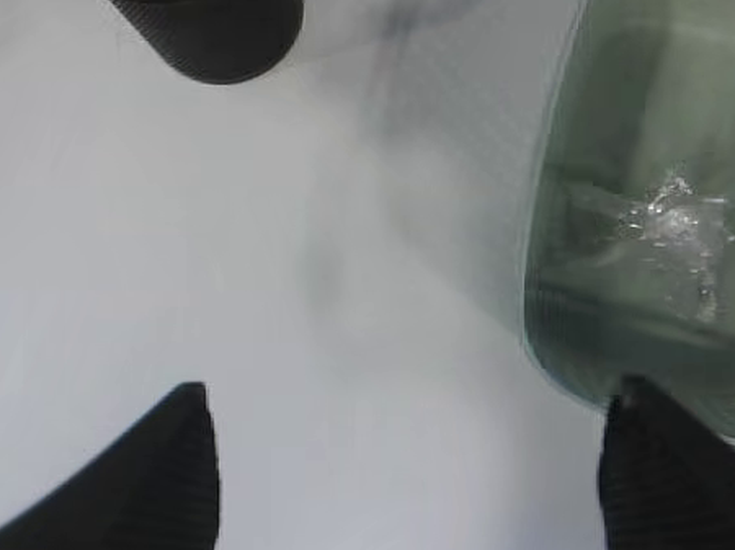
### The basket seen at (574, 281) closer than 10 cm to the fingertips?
no

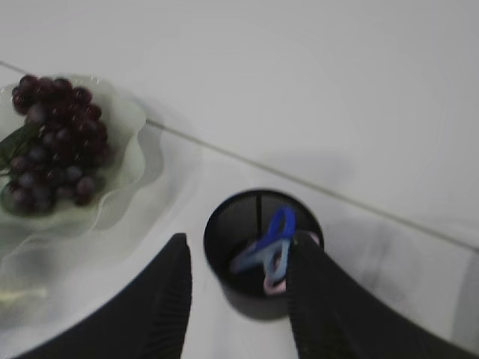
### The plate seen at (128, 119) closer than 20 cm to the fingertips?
no

